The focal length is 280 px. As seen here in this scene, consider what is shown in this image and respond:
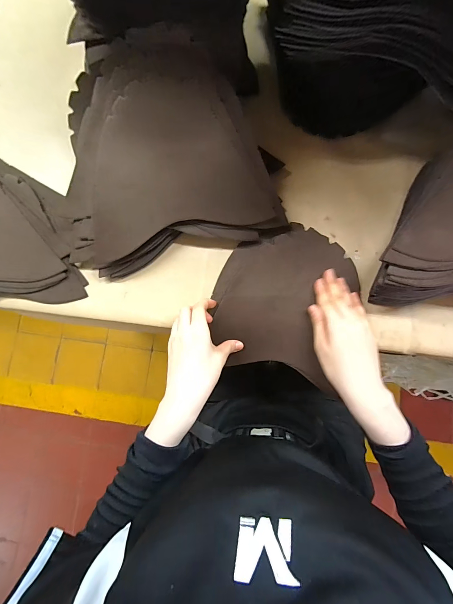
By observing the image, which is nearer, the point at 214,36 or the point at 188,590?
the point at 188,590

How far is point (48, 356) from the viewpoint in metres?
1.28

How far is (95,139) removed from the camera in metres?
0.40

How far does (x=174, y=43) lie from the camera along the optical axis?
361 millimetres

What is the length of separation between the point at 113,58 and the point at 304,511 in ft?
1.86

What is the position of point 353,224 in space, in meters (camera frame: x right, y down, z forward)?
(0.190, -0.117, 0.426)

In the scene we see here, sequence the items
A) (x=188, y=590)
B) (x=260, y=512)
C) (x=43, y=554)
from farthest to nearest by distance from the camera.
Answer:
(x=43, y=554), (x=260, y=512), (x=188, y=590)

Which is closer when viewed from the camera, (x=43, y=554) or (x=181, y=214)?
(x=43, y=554)

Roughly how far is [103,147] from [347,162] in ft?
1.18

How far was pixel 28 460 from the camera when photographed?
1.17 meters

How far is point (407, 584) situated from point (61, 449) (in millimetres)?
1341

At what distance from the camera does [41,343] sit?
4.131 feet

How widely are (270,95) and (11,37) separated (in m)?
0.44

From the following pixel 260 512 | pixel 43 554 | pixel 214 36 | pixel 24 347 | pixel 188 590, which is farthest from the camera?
pixel 24 347

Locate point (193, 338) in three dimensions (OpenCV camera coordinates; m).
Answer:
(-0.041, 0.045, 0.352)

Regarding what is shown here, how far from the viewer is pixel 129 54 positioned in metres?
0.38

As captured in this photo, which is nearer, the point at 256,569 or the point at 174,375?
the point at 256,569

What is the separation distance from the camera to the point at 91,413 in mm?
1141

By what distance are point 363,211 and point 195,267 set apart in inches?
10.45

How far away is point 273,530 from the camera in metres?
0.22

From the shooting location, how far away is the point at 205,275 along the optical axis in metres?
0.43

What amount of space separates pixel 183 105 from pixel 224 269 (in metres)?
0.23

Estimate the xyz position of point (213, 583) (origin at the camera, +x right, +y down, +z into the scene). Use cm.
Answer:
(-0.8, 18.4, 18.6)
